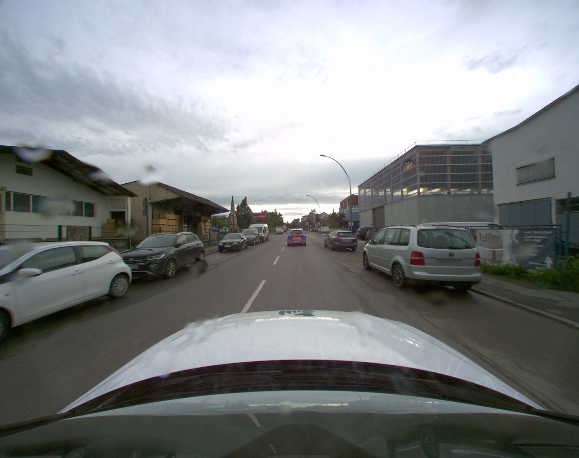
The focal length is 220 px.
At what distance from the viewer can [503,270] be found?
6679 mm

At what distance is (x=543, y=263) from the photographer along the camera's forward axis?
18.9ft

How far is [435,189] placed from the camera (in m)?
28.8

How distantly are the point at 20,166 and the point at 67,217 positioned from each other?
418cm

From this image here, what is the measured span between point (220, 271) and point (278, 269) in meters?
2.18

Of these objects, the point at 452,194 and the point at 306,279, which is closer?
the point at 306,279

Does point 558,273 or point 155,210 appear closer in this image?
point 558,273

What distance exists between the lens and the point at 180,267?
27.0 feet

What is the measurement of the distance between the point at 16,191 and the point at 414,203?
125 ft

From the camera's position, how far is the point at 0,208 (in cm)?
1298

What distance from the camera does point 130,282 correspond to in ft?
18.9

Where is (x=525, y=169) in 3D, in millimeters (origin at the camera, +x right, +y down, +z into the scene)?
(18135, -4500, 16961)

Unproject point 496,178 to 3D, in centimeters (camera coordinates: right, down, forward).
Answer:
(1815, -437, 1941)

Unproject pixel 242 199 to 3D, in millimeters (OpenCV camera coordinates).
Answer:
(-11585, -6316, 49273)

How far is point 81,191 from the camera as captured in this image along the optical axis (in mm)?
17876

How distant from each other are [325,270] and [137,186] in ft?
84.4

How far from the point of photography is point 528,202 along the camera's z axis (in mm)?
16788

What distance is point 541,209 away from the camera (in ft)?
52.2

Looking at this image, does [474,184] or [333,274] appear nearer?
[333,274]

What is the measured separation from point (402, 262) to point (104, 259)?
7.02m

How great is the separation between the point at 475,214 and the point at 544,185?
14.6 m

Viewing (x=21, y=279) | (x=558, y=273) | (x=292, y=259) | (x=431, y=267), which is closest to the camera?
(x=21, y=279)

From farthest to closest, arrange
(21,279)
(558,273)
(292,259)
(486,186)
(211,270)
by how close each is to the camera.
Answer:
(486,186) > (292,259) > (211,270) > (558,273) > (21,279)
